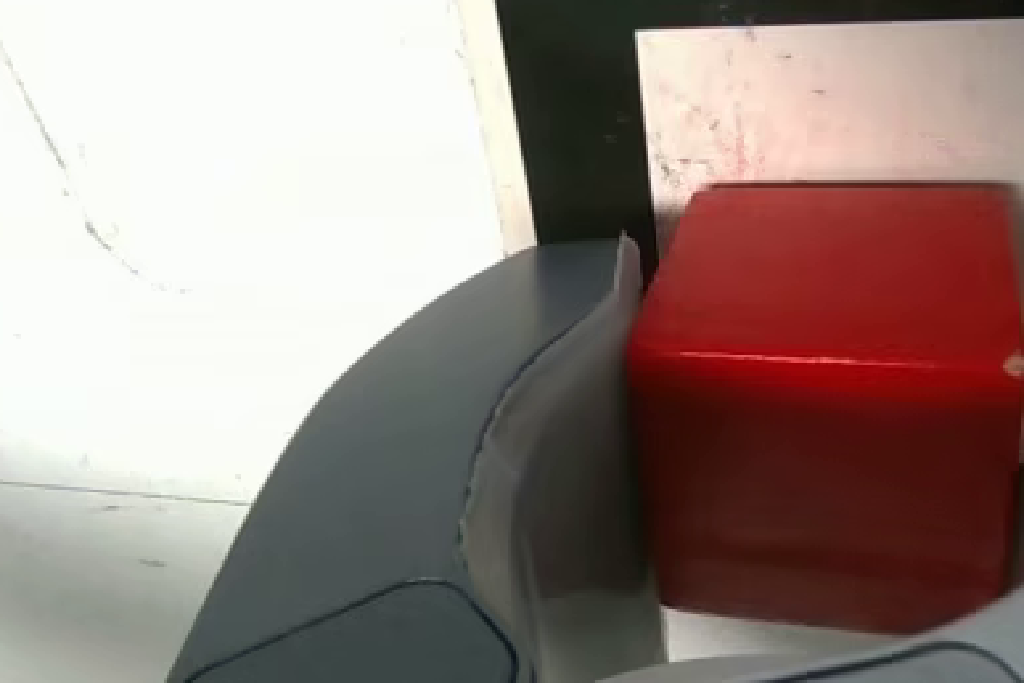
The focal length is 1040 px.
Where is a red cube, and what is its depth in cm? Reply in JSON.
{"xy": [829, 337], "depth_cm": 10.7}
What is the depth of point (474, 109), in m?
0.14
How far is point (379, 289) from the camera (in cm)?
16.6
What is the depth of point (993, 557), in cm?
11.1
